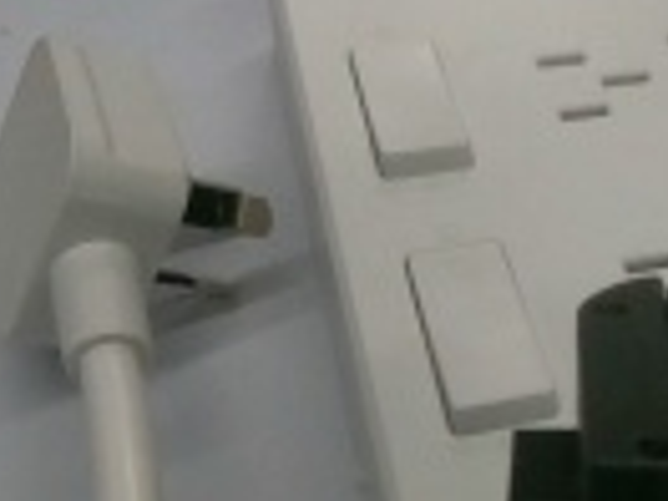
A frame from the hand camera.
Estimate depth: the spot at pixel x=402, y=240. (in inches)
6.1 inches, roughly.
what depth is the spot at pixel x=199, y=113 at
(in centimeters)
Approximately 21.0 centimeters.
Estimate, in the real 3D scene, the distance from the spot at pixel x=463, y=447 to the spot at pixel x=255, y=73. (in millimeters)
Around 106 millimeters, point to point.
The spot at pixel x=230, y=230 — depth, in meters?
0.171 meters from the camera.
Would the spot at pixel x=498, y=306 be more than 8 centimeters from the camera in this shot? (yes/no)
yes
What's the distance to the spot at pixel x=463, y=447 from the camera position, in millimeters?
I'd estimate 132 millimeters.
